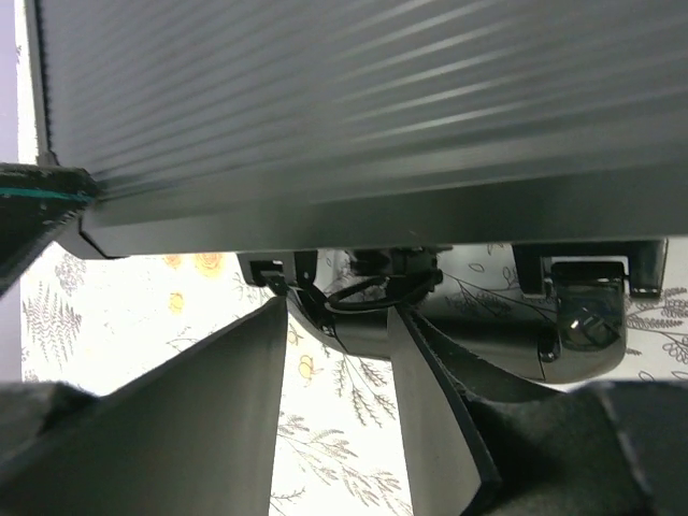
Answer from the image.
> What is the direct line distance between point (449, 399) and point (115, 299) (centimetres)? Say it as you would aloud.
thirty-seven centimetres
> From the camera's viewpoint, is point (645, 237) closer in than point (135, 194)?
yes
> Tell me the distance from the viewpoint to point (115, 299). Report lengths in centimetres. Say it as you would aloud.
thirty-seven centimetres
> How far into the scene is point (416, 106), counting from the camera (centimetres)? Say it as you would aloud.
nine centimetres
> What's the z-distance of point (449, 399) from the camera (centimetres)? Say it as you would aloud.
seven centimetres
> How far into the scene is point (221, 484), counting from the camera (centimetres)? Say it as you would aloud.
seven centimetres
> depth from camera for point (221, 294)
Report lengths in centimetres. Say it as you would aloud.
twenty-eight centimetres
